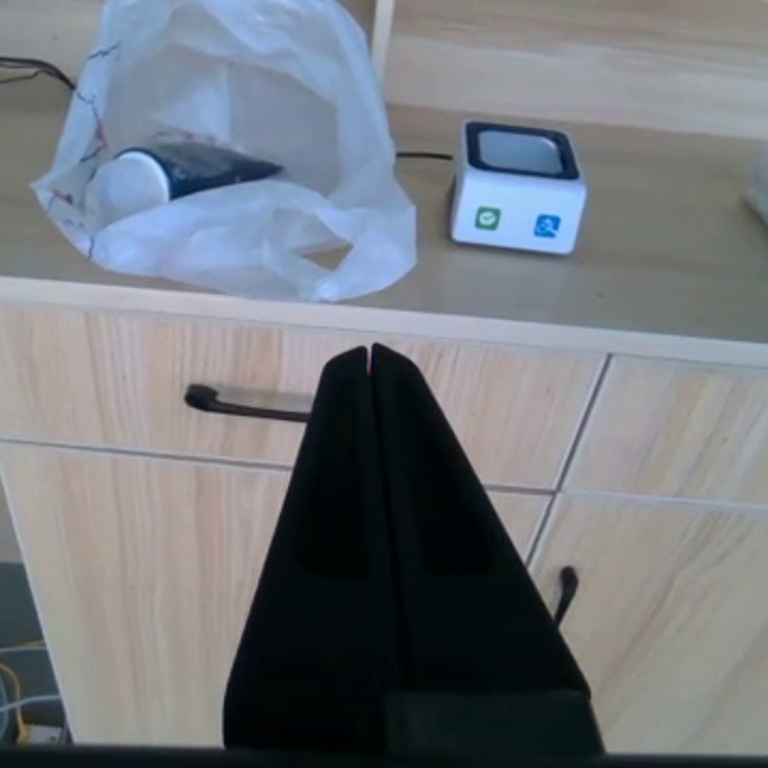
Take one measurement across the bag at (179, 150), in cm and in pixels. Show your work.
Actual size ≈ 24.2 cm
Opposite edges: (58, 150), (393, 150)
Apparent size = 393 − 58 = 335 px
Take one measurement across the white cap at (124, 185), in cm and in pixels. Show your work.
Actual size ≈ 5.6 cm
Opposite edges: (89, 199), (162, 171)
Apparent size = √((162 − 89)² + (199 − 171)²) = 78 px
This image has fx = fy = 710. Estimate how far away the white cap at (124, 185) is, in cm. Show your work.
Depth = focal length × actual size ÷ apparent size = 710 × 5.6 ÷ 78 = 51.0 cm
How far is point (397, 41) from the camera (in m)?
0.79
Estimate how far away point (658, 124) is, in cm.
84.1
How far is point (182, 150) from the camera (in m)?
0.57
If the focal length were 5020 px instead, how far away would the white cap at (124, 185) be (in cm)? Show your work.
Depth = focal length × actual size ÷ apparent size = 5020 × 5.6 ÷ 78 = 360.4 cm
